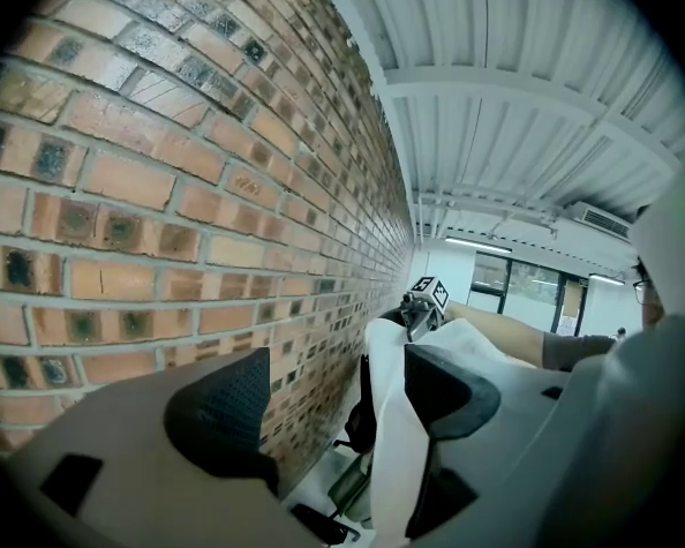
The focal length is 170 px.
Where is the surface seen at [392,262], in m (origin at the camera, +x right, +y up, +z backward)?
(0.469, 0.106, -1.601)

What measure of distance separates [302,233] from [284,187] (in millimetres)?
123

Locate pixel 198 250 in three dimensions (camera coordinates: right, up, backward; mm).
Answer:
(-214, 33, -215)

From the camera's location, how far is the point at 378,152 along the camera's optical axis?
74.0 centimetres

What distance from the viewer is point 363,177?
2.129ft

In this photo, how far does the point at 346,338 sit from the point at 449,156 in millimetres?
1889

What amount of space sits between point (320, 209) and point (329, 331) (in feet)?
1.551

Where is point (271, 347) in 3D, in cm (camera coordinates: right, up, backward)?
(-17.6, -18.7, -40.4)

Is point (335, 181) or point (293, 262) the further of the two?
point (335, 181)

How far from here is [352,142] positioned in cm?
51.1

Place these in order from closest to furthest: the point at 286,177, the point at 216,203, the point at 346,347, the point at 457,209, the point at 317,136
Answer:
the point at 216,203 < the point at 286,177 < the point at 317,136 < the point at 346,347 < the point at 457,209

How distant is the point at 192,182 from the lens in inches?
7.00

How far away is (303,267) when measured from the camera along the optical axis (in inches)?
17.93

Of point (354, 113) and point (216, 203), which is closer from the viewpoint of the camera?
point (216, 203)

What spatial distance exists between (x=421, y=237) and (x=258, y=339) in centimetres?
339.7

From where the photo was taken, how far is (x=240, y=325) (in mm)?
312

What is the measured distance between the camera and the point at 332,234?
0.547 m

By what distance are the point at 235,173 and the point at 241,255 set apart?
141 millimetres

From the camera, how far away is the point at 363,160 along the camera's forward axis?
61.6 cm

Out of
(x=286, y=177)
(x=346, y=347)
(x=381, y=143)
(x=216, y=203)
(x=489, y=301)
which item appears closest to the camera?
(x=216, y=203)

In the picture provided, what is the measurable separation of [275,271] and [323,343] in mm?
415

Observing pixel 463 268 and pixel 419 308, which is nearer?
pixel 419 308

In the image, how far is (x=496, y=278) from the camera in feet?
10.461
